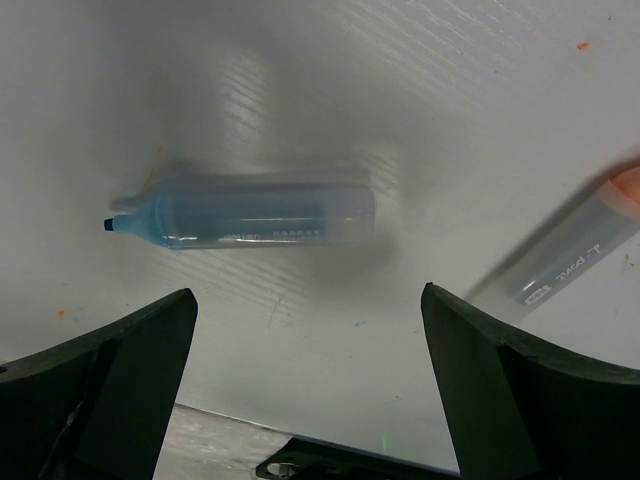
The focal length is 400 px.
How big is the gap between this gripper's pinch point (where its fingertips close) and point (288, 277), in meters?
0.040

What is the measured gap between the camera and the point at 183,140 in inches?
5.43

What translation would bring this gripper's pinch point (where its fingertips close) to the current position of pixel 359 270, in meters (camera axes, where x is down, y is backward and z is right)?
(-0.006, -0.034, 0.023)

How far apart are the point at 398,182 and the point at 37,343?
0.230 meters

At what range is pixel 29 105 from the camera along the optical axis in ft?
0.426

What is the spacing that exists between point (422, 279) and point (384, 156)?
0.233ft

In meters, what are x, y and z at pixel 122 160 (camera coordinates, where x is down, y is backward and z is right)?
(-0.030, -0.144, -0.073)

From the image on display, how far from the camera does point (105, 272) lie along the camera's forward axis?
18.7 cm

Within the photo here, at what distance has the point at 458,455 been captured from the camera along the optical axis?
11.2 cm

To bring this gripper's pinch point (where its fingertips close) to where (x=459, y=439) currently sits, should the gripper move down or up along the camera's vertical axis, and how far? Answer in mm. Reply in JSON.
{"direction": "down", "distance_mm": 36}

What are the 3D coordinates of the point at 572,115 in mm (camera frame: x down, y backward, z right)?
(-42, -129, 82)

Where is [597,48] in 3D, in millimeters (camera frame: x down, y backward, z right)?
(-57, -114, 81)

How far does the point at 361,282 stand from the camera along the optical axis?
0.189 m

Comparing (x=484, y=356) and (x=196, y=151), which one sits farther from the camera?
(x=196, y=151)

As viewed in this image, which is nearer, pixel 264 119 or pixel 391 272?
pixel 264 119

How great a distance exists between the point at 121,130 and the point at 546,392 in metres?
0.143

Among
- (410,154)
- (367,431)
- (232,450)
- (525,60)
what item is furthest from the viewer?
(232,450)

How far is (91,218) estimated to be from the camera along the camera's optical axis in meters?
0.164

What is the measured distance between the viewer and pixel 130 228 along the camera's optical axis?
0.497ft

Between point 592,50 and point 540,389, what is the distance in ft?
0.337

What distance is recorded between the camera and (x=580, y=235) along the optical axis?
0.150 m

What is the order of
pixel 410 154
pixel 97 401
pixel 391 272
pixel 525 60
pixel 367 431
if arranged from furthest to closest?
pixel 367 431 > pixel 391 272 > pixel 410 154 > pixel 525 60 > pixel 97 401

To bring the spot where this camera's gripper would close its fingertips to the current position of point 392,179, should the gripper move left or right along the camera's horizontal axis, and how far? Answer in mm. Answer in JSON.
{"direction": "right", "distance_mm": 32}

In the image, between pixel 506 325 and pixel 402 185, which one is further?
pixel 402 185

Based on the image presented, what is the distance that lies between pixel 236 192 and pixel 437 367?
94mm

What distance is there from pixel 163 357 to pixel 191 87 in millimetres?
84

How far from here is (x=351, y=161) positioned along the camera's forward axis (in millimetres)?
143
